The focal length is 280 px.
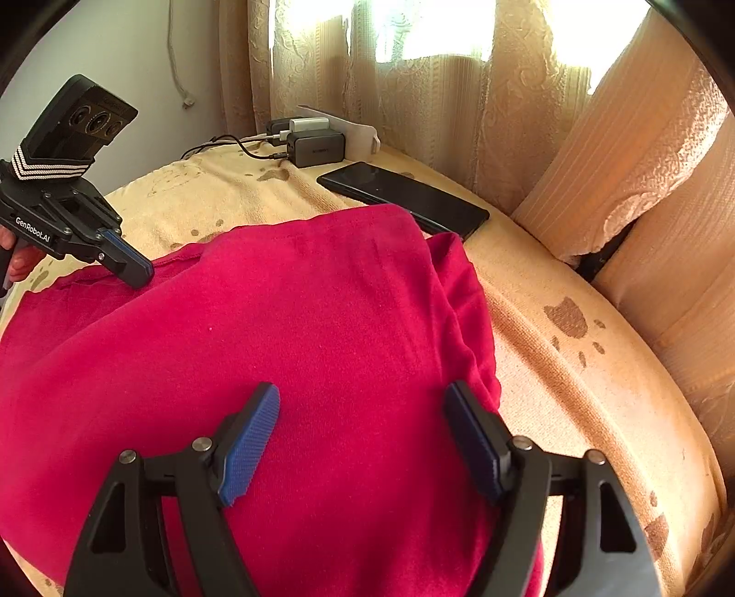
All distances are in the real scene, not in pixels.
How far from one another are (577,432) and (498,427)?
9.3 cm

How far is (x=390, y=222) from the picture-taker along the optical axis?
0.185 meters

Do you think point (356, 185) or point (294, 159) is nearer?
point (356, 185)

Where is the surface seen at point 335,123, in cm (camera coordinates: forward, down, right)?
(31.8, -25.6, -3.6)

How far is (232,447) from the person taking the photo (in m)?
0.073

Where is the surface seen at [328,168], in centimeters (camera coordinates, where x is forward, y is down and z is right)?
(31.1, -17.6, -4.0)

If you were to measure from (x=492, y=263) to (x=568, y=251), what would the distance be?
7.7 centimetres

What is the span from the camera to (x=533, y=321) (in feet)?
0.543

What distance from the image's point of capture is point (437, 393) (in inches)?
4.71

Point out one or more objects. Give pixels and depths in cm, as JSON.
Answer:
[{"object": "black phone", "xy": [404, 197], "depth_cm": 24.8}]

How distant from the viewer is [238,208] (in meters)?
0.245

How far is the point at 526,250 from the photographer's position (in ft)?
0.708

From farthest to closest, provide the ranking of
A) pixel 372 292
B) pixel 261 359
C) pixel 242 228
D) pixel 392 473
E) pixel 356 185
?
pixel 356 185, pixel 242 228, pixel 372 292, pixel 261 359, pixel 392 473

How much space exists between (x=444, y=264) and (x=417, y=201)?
4.45 inches

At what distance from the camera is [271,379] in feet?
0.407

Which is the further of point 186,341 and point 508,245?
point 508,245

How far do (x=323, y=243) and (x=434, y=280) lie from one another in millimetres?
77

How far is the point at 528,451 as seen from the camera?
2.53 inches
